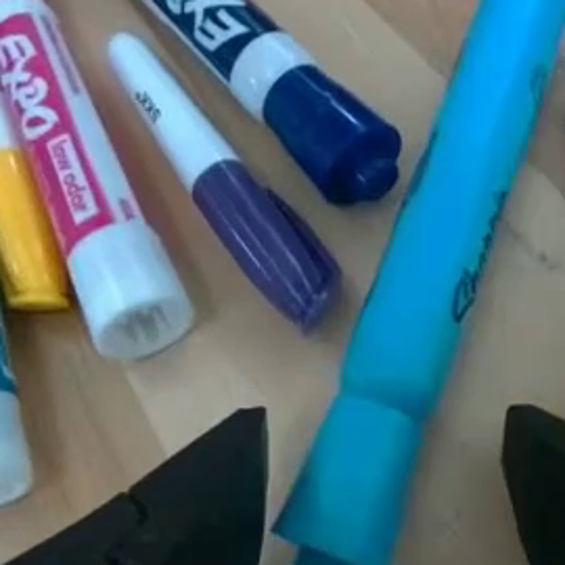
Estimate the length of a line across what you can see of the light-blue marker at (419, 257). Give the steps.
Real size ≈ 1.6 cm
Opposite edges: (387, 245), (479, 280)
Size in the image = √((479 - 387)² + (280 - 245)²) = 98 px
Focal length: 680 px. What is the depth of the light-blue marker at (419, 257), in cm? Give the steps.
Distance = focal length · real size / size in the image = 680 · 1.6 / 98 = 11.1 cm
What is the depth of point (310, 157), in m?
0.13
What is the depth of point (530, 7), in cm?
12.6
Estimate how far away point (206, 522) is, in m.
0.07
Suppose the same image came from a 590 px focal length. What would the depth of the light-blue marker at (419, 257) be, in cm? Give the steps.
Distance = focal length · real size / size in the image = 590 · 1.6 / 98 = 9.6 cm
